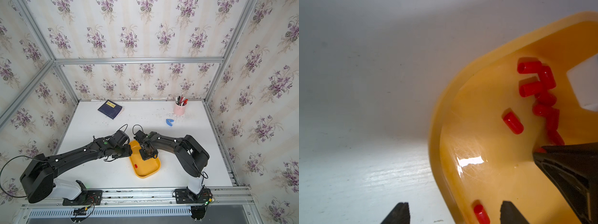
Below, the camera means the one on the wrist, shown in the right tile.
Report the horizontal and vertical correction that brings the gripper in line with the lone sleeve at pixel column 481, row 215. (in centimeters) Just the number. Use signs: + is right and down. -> 2.6, 7.7
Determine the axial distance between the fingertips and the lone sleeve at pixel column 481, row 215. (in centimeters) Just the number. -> 4.7
